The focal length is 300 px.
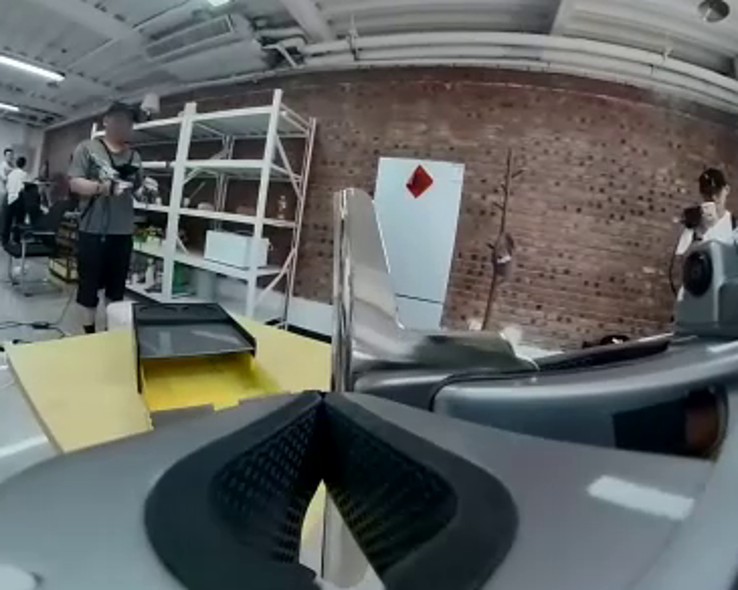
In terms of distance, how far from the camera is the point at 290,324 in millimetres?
11151

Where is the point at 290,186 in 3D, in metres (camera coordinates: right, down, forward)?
(-2.811, -3.898, 10.331)

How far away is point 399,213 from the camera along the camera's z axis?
24.463 ft

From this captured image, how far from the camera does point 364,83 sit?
939.6 centimetres

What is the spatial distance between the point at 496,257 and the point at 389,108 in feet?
20.396

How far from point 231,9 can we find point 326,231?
8765 millimetres

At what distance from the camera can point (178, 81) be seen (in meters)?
10.819

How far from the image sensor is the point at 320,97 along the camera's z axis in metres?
9.812

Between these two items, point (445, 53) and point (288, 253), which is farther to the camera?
point (288, 253)

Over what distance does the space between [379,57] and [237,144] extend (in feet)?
20.965

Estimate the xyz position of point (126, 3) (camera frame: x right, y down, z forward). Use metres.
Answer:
(-8.309, -10.125, 5.783)

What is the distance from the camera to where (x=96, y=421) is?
134.8 cm

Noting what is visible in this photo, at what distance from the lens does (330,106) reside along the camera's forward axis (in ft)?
32.104

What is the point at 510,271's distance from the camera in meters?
7.903

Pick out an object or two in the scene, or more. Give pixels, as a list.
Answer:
- container (187, 344)

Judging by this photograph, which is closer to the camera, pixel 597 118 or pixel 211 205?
pixel 597 118

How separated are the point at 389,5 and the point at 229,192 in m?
8.946
